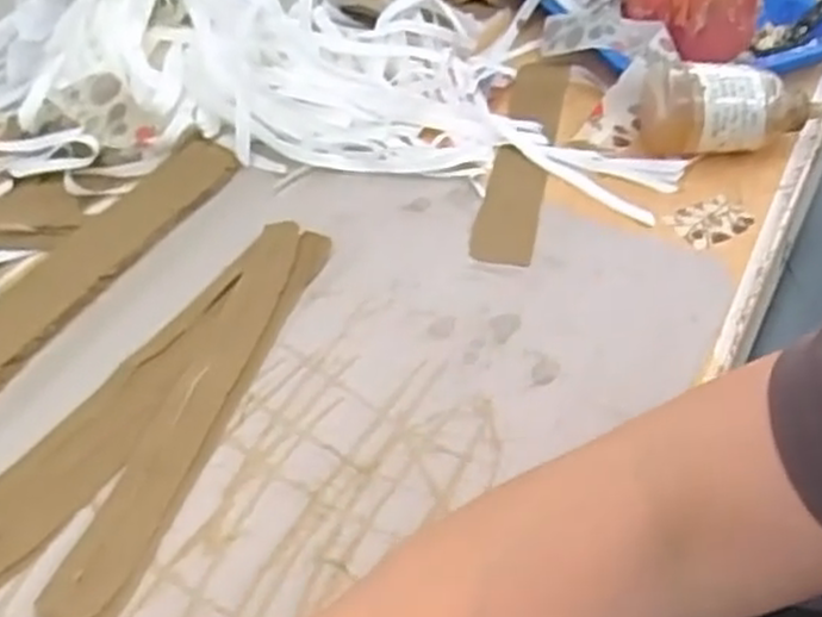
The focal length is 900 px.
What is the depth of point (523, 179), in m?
0.655
